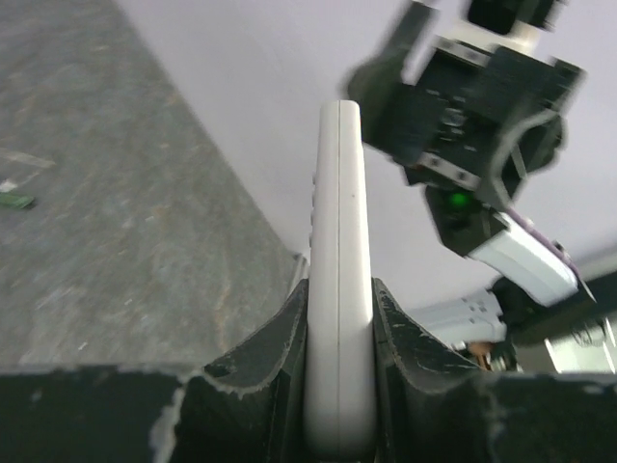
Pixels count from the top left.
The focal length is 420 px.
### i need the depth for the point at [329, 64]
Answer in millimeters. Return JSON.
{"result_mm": 723}

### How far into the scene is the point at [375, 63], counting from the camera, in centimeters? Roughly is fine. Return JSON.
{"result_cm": 23}

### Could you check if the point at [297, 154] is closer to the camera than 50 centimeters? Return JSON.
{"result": false}

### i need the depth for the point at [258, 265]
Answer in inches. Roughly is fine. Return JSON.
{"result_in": 29}

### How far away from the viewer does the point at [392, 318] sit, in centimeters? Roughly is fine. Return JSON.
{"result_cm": 10}

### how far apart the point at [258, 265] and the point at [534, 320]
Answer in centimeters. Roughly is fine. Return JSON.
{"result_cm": 44}

